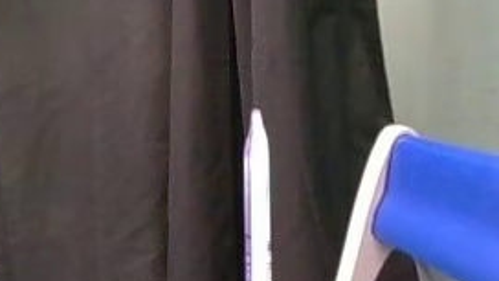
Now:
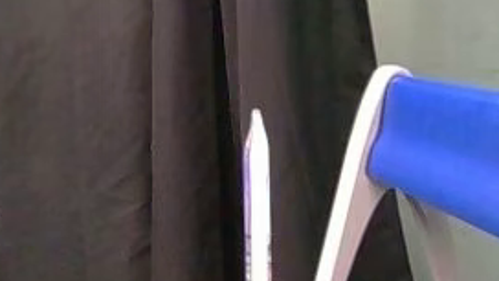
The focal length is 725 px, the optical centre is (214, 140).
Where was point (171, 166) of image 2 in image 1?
[186, 216]
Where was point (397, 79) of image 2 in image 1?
[402, 140]
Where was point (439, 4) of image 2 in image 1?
[456, 58]
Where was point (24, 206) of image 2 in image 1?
[41, 253]
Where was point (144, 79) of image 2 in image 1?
[161, 129]
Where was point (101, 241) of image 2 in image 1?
out of view
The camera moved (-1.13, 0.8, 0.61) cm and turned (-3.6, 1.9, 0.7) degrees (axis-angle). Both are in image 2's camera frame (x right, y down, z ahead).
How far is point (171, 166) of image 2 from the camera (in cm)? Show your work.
Same point in image 1: (186, 216)
Lens distortion: small
With the camera's turn undone = (186, 216) rotated by (3.6, -1.9, -0.7) degrees = (163, 171)
Disparity in x = 163 − 171 = -8 px, too small to triangulate
Depth ≈ 102.3 cm
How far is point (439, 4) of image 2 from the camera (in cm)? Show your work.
Same point in image 1: (456, 58)
Lens distortion: small
With the camera's turn undone = (456, 58) rotated by (3.6, -1.9, -0.7) degrees = (430, 10)
Disparity in x = 430 − 439 = -9 px, too small to triangulate
Depth ≈ 109.6 cm
